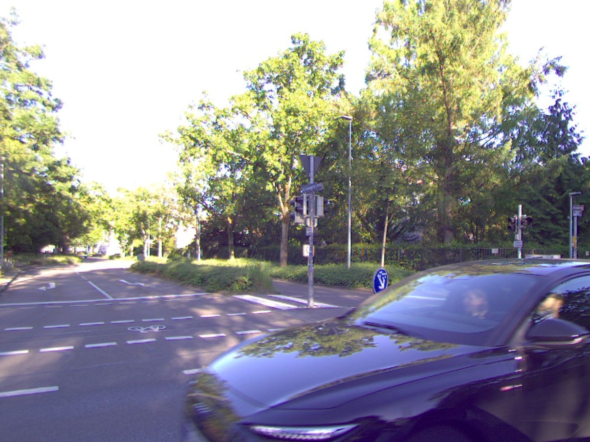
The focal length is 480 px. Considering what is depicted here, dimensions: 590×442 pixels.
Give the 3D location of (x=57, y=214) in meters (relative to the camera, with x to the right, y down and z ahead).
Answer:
(-31.26, -0.75, 66.29)

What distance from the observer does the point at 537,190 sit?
94.0 ft

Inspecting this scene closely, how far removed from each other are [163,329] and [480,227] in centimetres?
4684

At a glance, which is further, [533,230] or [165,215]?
[165,215]

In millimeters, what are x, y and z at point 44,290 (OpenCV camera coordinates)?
(-9454, 2558, 18834)

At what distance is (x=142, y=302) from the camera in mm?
14690

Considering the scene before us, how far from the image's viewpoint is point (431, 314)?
399 cm

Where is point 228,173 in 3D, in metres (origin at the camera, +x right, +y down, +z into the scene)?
(-6.02, -4.13, 44.97)

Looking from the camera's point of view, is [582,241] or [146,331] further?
[582,241]

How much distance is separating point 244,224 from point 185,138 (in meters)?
25.1

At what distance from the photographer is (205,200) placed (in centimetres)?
5158

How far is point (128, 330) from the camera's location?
9930 millimetres

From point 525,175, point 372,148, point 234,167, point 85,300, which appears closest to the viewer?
point 85,300

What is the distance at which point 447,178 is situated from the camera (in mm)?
27252

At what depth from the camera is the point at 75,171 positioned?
5119 cm

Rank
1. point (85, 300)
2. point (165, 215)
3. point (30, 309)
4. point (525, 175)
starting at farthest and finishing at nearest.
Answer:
1. point (165, 215)
2. point (525, 175)
3. point (85, 300)
4. point (30, 309)

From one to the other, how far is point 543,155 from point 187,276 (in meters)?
18.9

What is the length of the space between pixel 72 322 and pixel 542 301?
1014cm

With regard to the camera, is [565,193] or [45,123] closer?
[565,193]

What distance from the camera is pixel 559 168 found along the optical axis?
27.6 meters

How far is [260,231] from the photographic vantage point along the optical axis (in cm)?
4910

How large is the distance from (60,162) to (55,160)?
79 centimetres

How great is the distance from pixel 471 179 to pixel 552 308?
2483cm
